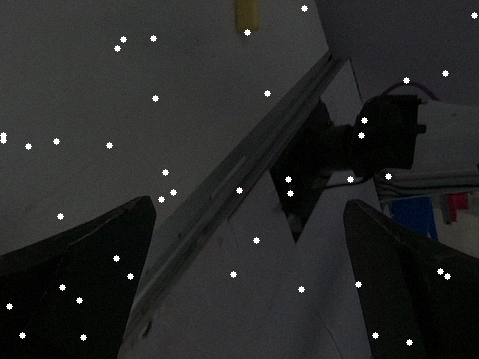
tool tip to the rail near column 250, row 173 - 23.6 cm.
